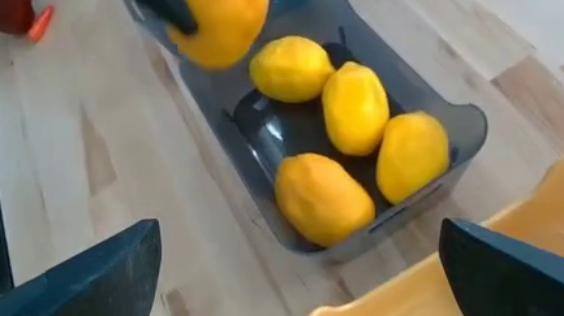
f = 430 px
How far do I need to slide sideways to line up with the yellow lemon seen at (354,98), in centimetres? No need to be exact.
5 cm to the right
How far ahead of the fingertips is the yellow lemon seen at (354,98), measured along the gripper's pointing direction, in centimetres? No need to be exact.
20 cm
